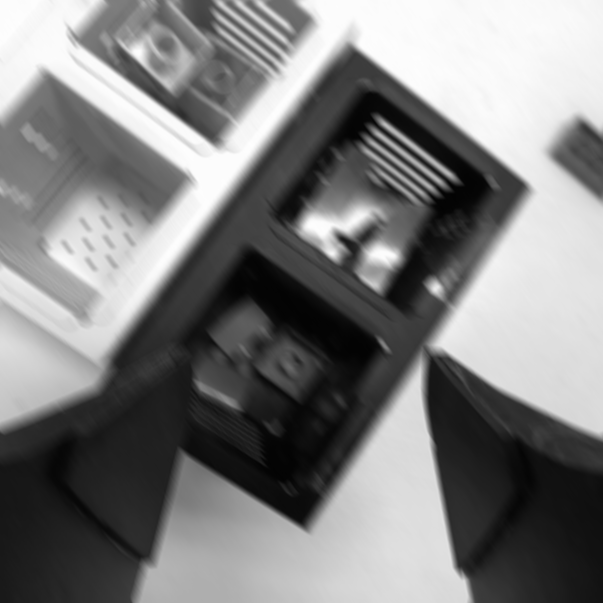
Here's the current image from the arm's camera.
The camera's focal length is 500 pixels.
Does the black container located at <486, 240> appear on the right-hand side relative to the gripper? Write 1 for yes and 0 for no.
1
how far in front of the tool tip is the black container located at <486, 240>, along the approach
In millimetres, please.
87 mm.
